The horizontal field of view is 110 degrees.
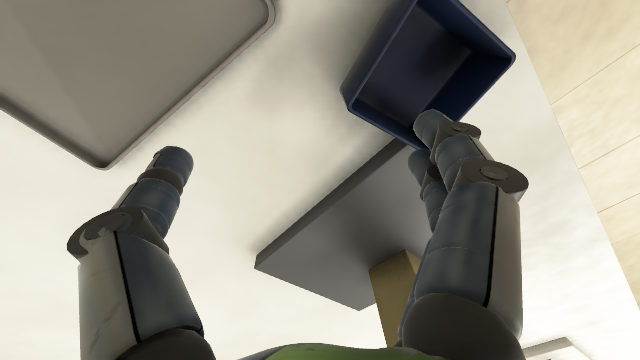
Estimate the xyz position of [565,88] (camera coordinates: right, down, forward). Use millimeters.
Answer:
(1193, -445, 1100)

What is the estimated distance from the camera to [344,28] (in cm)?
18.5

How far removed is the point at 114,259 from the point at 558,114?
1.753 metres

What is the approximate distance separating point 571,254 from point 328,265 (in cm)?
44.4

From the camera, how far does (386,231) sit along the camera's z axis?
0.990 ft

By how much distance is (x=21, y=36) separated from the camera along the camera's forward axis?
0.571 feet

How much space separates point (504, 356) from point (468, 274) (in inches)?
0.50

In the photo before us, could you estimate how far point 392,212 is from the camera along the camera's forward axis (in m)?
0.281

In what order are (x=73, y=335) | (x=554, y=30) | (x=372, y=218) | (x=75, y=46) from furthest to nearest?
(x=554, y=30) > (x=73, y=335) > (x=372, y=218) > (x=75, y=46)

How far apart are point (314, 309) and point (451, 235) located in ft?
1.647

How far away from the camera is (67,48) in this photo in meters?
0.180

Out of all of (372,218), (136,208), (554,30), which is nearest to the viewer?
(136,208)

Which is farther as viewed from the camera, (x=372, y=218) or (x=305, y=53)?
(x=372, y=218)

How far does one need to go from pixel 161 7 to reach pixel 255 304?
473 millimetres

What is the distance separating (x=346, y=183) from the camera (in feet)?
0.884

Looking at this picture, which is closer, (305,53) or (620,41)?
(305,53)

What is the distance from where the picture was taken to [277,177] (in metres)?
0.270

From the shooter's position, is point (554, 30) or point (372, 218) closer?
point (372, 218)

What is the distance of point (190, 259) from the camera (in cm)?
35.5

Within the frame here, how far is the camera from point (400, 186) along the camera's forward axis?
10.09 inches

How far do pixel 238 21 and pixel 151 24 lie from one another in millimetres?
66

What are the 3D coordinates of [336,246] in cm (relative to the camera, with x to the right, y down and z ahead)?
(2.3, 9.3, 31.5)

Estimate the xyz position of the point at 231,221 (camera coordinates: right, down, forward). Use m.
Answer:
(-0.121, 0.057, 0.310)
